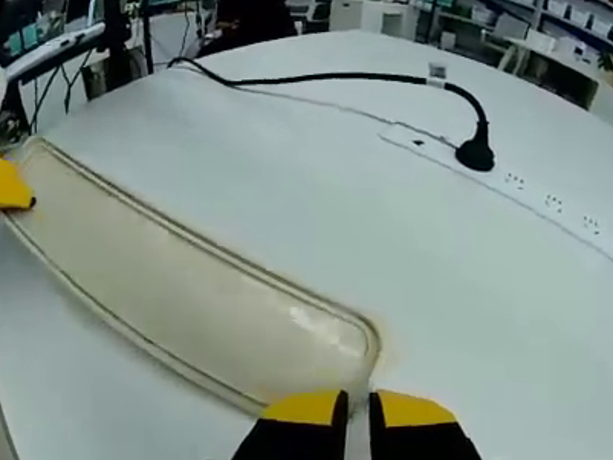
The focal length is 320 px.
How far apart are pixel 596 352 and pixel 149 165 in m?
0.356

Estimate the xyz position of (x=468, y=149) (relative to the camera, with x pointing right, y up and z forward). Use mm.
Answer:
(138, 73, 249)

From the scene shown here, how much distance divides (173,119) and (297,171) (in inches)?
7.11

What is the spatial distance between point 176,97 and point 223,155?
195 mm

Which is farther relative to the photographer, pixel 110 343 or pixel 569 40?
pixel 569 40

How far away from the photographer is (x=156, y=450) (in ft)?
0.334

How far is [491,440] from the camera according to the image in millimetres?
99

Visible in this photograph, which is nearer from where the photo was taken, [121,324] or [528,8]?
[121,324]

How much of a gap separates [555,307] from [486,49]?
4.591 metres

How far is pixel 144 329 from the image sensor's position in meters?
0.139

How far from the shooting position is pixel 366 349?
132 mm

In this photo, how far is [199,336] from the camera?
137 mm

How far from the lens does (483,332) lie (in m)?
0.140

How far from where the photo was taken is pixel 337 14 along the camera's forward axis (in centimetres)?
267.1

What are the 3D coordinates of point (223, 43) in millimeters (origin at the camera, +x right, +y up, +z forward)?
(-562, 1165, 1747)

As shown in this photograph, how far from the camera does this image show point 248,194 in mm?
221

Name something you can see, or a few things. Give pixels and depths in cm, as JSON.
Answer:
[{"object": "white socket strip", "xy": [532, 193], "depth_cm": 23.2}, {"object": "translucent lid", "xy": [181, 292], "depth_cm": 14.9}, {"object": "black plug", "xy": [473, 155], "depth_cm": 24.6}]

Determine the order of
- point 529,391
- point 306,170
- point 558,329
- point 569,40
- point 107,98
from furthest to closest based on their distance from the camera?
point 569,40 > point 107,98 > point 306,170 > point 558,329 > point 529,391
